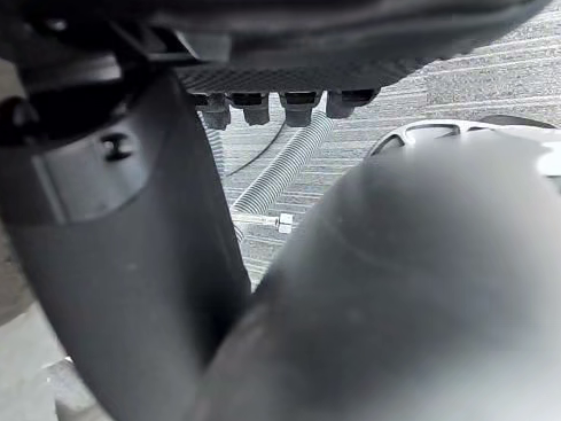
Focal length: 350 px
Roughly how far is the surface at (466,228) from the surface at (524,356) in the actual scene? Tell me briefly.

Approximately 2.9 cm.

The surface at (512,397): more than 10 cm from the lens or not? (Y/N)

N.

What is the distance between the camera and the surface at (466,228)? Tell me briefly.

Roughly 8.2 cm from the viewpoint.

